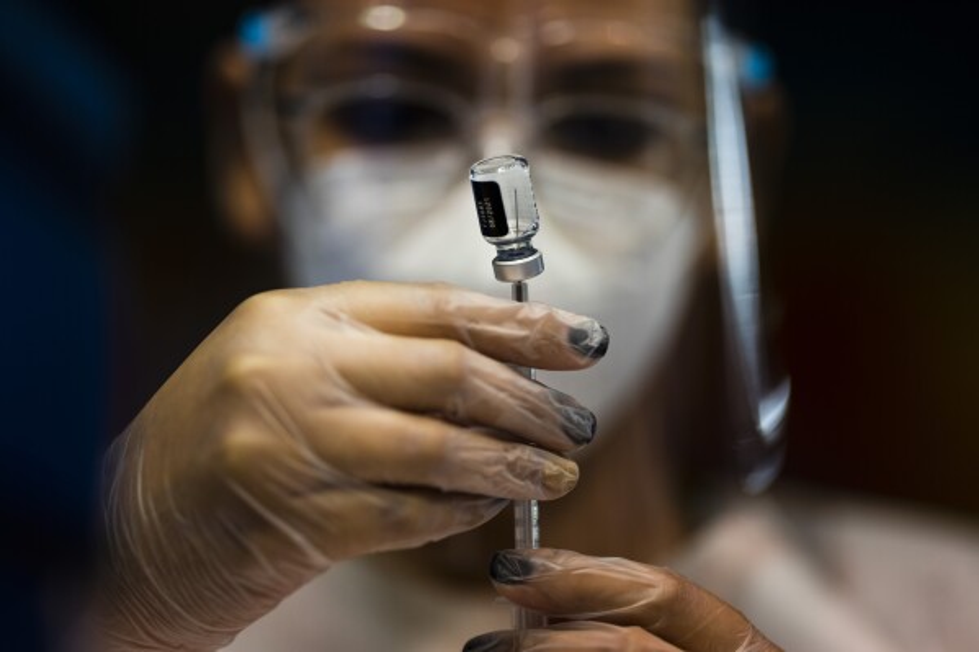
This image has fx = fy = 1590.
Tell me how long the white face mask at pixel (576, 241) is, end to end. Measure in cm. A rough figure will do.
Approximately 15 cm.
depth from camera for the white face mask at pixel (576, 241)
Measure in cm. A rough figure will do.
The camera is 55 cm from the white face mask at pixel (576, 241).
